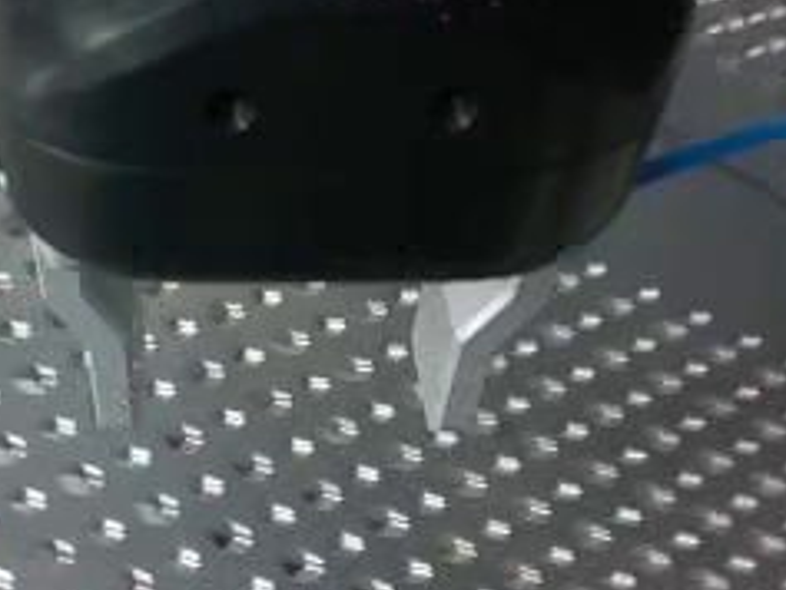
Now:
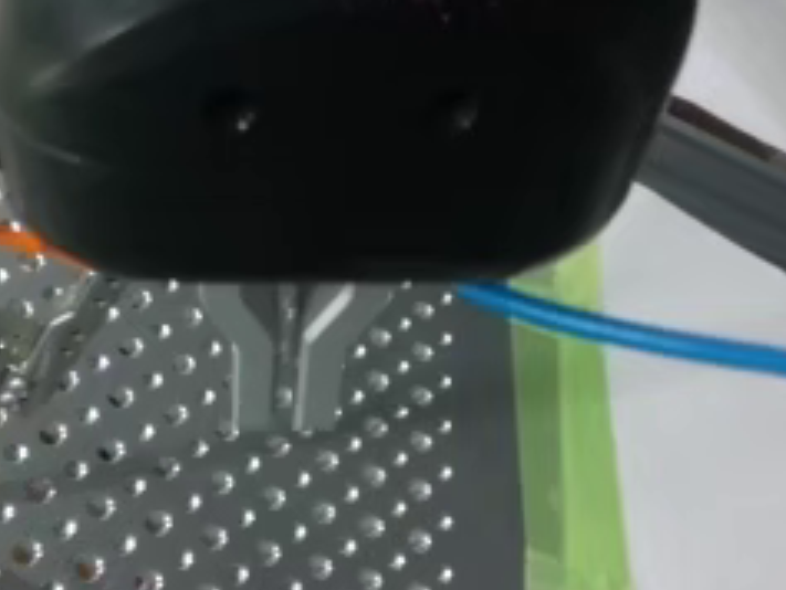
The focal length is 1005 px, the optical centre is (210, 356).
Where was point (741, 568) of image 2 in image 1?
out of view
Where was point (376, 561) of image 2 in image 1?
out of view
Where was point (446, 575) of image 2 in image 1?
out of view
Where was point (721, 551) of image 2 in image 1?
out of view
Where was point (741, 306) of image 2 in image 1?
out of view
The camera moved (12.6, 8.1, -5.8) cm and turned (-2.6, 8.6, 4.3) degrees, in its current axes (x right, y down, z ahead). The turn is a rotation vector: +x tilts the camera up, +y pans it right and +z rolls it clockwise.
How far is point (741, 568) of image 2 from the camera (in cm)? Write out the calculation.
Match in image 1: out of view, so can't triangulate
Depth by eye ≈ 42.7 cm
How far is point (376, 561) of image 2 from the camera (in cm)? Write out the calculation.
Match in image 1: out of view, so can't triangulate
Depth by eye ≈ 35.4 cm
